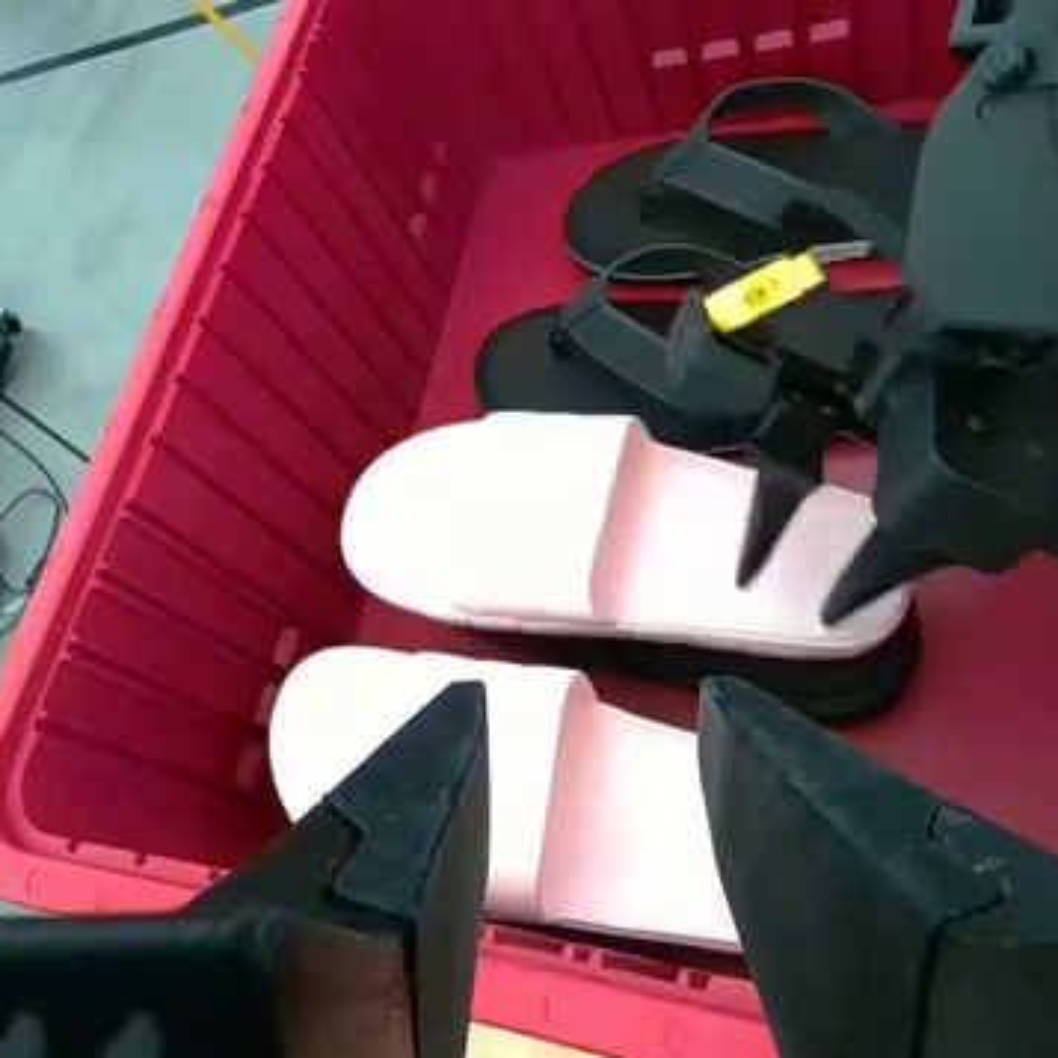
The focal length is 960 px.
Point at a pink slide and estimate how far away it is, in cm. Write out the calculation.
Pixel: (534, 523)
Edges: (618, 638), (639, 426)
Apparent span = √((639 − 618)² + (638 − 426)²) = 213 px
True span ≈ 9.9 cm
Distance from the camera = focal length × true span / apparent span = 960 × 9.9 / 213 = 44.6 cm
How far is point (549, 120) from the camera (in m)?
0.664
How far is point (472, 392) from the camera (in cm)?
62.0
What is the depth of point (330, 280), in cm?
54.5
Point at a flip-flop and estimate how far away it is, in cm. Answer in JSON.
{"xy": [745, 194], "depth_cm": 57.5}
